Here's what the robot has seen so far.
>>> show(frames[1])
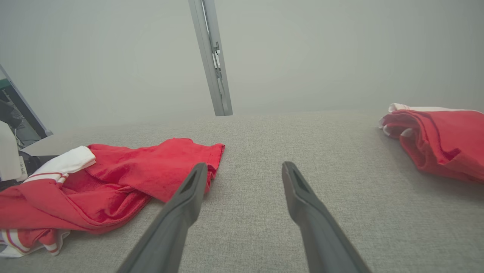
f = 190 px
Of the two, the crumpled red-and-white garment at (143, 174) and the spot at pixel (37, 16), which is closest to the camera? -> the crumpled red-and-white garment at (143, 174)
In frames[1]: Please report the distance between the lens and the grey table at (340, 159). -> 24.5cm
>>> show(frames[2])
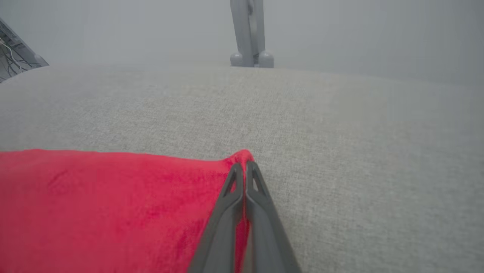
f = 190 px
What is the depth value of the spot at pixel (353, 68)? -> 43.6cm
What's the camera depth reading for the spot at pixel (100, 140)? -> 17.8cm
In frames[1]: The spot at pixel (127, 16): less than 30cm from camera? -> no
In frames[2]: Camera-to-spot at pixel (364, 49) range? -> 39.5cm
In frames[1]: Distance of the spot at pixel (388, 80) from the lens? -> 56.8cm
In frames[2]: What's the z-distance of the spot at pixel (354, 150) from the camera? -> 12.9cm
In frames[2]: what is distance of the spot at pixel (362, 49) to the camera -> 39.6cm
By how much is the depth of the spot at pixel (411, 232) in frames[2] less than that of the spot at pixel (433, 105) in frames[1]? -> 48.6cm
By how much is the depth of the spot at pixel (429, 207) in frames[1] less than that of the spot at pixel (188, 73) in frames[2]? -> 8.0cm
